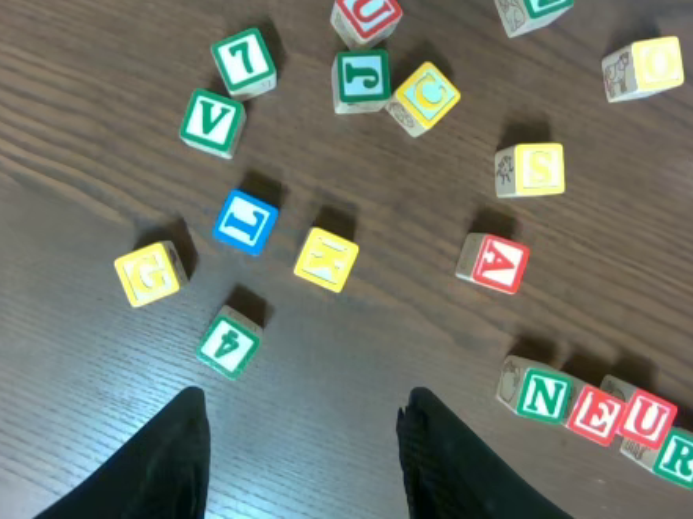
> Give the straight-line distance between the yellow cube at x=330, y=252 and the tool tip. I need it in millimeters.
About 206 mm.
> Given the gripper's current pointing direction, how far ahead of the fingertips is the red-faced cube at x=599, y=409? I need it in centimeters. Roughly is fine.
About 16 cm.
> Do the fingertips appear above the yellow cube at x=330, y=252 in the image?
No.
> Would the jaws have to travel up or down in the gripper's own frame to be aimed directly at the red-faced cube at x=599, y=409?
Down.
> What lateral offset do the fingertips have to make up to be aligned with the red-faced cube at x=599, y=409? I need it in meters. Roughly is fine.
0.18 m to the right.
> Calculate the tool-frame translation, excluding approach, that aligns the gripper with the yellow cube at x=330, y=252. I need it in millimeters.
18 mm to the right; 68 mm down.
